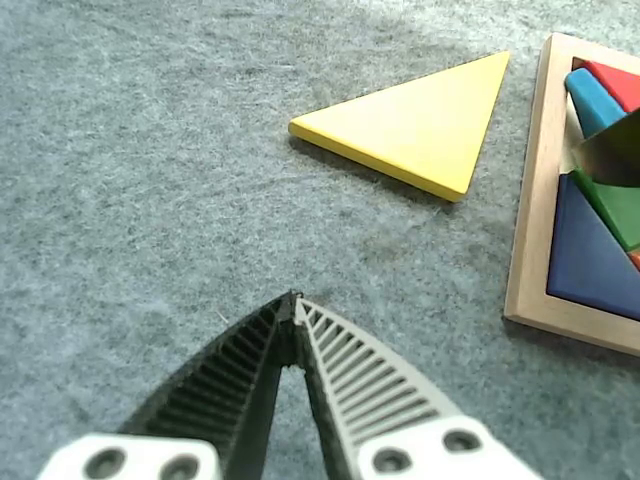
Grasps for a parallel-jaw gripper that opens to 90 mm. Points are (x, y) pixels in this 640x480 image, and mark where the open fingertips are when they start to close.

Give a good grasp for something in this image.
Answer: [[387, 69], [469, 230]]

